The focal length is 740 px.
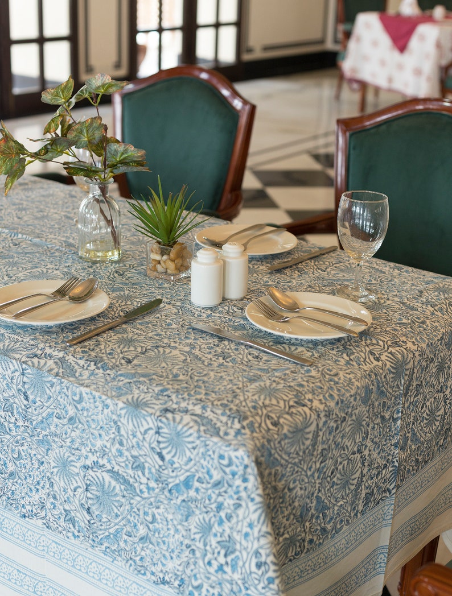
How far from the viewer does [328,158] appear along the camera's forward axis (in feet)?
17.0

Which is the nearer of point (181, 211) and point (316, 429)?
point (316, 429)

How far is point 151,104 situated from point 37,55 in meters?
3.89

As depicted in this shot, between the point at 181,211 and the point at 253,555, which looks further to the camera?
the point at 181,211

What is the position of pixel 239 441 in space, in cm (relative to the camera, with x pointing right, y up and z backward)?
(1, -16, -81)

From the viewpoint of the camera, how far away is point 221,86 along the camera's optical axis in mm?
2162

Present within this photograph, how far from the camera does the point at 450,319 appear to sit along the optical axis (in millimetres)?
1178

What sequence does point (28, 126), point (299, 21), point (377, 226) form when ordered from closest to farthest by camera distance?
point (377, 226)
point (28, 126)
point (299, 21)

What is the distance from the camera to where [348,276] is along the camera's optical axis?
4.36 feet

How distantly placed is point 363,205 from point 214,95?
1098 millimetres

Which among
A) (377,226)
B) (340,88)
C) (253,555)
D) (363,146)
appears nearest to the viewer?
(253,555)

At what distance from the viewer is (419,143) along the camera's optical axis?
181 centimetres

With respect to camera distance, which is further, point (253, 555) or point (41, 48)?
point (41, 48)

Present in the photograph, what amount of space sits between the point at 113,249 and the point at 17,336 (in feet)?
1.16

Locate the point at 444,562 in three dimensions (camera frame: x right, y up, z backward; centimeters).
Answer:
(42, -51, -144)

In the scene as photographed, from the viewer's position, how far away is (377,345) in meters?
1.05

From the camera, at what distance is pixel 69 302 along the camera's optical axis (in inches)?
44.6

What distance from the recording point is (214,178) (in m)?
2.20

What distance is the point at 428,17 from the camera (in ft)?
20.3

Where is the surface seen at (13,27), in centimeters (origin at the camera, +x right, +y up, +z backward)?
(-156, 199, -546)

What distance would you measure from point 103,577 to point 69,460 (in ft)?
0.49

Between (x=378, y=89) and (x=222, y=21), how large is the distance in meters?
1.79

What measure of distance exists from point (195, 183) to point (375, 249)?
3.61 ft
